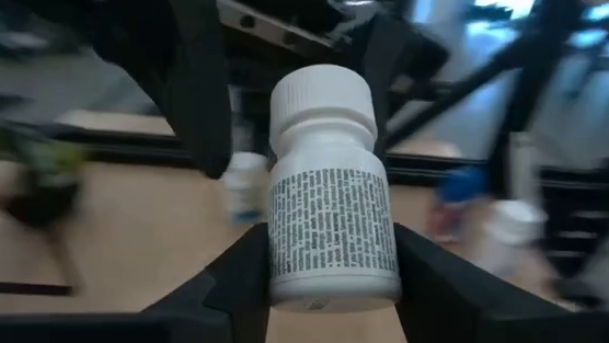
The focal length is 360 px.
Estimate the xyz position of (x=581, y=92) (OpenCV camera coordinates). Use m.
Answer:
(2.671, -0.762, 3.464)

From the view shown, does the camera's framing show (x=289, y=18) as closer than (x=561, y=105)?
Yes

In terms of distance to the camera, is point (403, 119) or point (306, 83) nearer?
point (306, 83)

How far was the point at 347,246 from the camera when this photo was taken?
0.083m

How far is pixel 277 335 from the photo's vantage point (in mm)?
315

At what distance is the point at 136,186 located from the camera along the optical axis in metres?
0.494

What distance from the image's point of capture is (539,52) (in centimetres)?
45.2

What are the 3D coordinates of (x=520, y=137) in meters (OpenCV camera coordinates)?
(0.305, -0.048, 0.504)

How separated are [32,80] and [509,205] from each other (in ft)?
12.725

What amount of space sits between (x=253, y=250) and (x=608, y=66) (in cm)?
439.7

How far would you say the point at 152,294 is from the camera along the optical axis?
342 millimetres

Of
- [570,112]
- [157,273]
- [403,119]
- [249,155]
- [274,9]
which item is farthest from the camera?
[570,112]

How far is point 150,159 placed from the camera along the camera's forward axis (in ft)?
1.792

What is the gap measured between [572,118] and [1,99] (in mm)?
4718

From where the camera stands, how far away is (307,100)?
10.2 cm

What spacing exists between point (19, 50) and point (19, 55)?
0.047 metres

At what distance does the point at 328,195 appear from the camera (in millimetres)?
89

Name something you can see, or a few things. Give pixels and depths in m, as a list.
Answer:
- bottle (330,216): 0.086 m
